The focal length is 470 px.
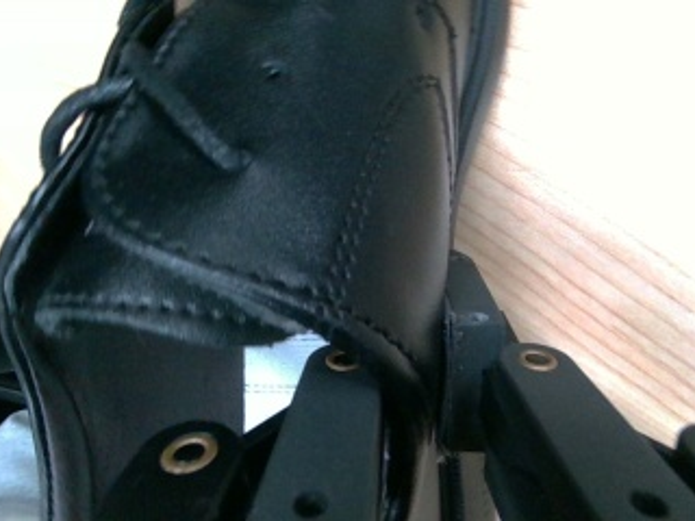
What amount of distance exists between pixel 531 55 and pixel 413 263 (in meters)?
0.094

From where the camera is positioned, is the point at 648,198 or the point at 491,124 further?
the point at 491,124

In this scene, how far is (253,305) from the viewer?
6.8cm

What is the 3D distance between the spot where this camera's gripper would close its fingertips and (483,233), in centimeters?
4.6

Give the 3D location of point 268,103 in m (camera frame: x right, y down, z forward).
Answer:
(-0.014, -0.028, 0.083)

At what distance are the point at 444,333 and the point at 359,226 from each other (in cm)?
2.5

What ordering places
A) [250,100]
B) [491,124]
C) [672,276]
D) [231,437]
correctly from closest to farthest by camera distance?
[231,437] < [250,100] < [672,276] < [491,124]

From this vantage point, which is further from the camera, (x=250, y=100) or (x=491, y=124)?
(x=491, y=124)

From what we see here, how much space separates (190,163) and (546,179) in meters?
0.102

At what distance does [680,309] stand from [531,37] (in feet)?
0.285

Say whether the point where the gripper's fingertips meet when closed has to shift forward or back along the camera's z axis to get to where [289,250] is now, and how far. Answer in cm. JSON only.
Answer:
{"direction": "back", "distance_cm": 4.2}

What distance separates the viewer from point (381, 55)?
0.092 metres

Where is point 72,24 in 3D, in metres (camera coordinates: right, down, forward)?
(-0.142, -0.122, 0.252)

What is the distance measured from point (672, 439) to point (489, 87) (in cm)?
11.1

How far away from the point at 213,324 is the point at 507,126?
110mm

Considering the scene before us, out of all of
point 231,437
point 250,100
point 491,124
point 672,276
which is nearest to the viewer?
point 231,437

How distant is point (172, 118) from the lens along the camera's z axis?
8.1cm

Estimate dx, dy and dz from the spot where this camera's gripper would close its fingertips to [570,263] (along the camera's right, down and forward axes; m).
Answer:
(0.049, -0.006, 0.021)

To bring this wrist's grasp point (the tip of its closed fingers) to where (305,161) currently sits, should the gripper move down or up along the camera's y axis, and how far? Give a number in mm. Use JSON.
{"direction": "up", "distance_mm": 23}

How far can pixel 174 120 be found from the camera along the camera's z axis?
0.081 m

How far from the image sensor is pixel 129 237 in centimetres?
7.1

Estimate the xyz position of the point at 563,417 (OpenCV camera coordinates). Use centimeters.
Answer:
(2.8, 2.0, 5.9)

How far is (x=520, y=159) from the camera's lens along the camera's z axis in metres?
0.138

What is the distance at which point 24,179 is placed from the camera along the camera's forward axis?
0.928ft

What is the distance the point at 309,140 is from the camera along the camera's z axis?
80 mm

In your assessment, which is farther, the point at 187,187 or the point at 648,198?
the point at 648,198

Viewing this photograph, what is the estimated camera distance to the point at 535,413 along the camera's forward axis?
60 mm
